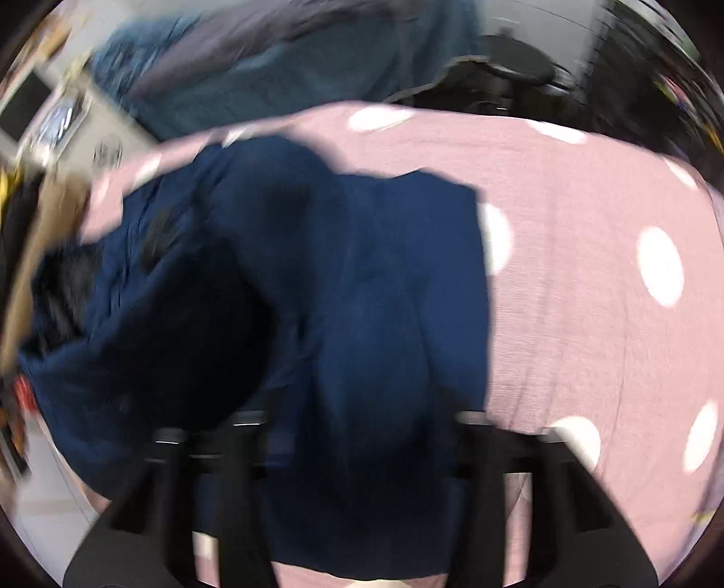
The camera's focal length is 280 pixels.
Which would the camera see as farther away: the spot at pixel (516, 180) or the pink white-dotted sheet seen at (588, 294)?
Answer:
I'd go with the spot at pixel (516, 180).
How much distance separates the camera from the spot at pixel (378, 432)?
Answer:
About 12.2 cm.
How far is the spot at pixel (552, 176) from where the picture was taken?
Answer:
Roughly 19.1 cm from the viewpoint.
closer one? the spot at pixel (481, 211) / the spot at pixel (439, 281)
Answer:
The spot at pixel (439, 281) is the nearer one.
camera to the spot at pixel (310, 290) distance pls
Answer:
16.0 cm from the camera.
